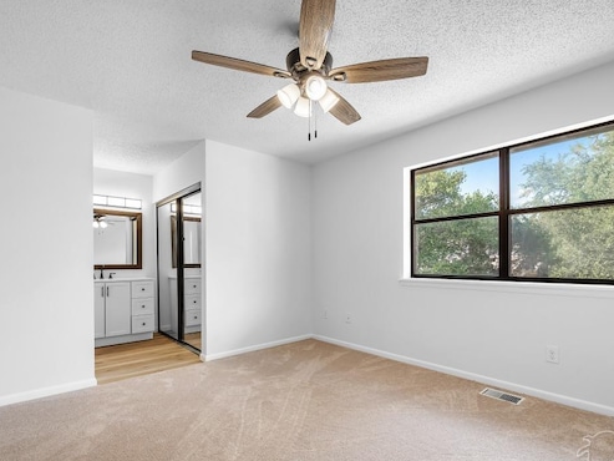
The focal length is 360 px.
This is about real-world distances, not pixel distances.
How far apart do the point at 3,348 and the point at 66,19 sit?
2.38m

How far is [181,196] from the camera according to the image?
4.69 metres

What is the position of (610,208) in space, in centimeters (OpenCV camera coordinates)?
(218, -15, 269)

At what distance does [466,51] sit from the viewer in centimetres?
242

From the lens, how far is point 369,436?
2256mm

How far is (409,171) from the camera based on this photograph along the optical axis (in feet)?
13.1

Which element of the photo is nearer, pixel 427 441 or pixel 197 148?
pixel 427 441

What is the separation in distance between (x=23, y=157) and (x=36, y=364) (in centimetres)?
165

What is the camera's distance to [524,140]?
3.08 metres

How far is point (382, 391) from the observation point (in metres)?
3.02

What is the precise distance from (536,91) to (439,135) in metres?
0.87

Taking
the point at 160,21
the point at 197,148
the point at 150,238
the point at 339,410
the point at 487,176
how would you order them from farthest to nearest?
1. the point at 150,238
2. the point at 197,148
3. the point at 487,176
4. the point at 339,410
5. the point at 160,21

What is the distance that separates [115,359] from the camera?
4.01 metres

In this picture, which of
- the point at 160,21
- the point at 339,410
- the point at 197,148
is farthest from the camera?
the point at 197,148

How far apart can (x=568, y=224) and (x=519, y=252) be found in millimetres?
420

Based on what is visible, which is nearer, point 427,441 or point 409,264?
point 427,441

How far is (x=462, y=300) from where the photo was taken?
3.41 metres

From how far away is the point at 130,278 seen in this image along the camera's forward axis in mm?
5062

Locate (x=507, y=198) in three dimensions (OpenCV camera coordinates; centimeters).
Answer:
(176, -28, 326)

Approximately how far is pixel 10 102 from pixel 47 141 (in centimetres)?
36

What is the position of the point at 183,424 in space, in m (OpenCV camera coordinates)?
(-0.83, 1.31, 2.41)

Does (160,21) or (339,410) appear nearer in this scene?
(160,21)

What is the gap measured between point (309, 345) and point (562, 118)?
3447 mm
